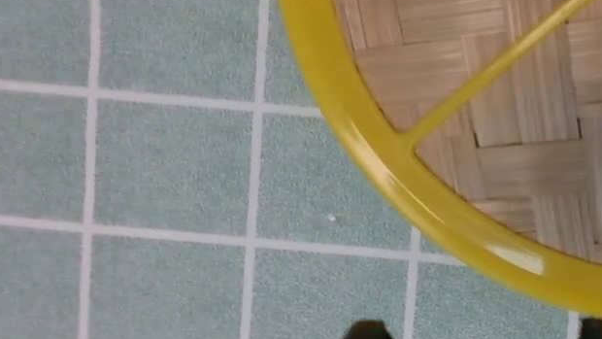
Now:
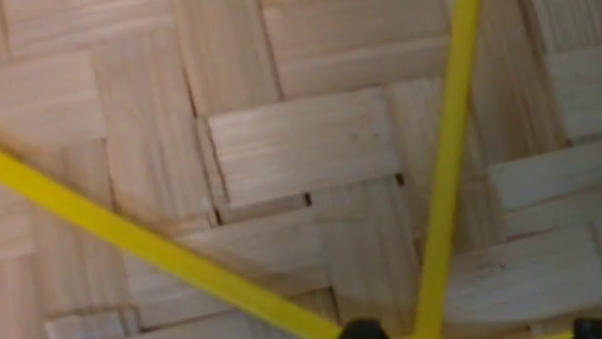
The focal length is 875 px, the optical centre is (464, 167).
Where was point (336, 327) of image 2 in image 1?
out of view
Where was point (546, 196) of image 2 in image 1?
out of view
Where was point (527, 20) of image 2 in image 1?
out of view
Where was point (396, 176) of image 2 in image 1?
out of view
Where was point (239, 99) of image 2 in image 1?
out of view
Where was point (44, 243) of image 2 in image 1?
out of view
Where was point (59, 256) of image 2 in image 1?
out of view
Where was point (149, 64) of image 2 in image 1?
out of view
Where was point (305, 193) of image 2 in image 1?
out of view
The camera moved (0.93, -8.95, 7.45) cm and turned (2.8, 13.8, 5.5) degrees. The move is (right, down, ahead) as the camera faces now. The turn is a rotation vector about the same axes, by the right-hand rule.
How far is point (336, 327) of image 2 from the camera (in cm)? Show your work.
In image 1: out of view, so can't triangulate
Depth ≈ 13.4 cm
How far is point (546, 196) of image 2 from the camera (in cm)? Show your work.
In image 1: out of view, so can't triangulate
Depth ≈ 14.6 cm
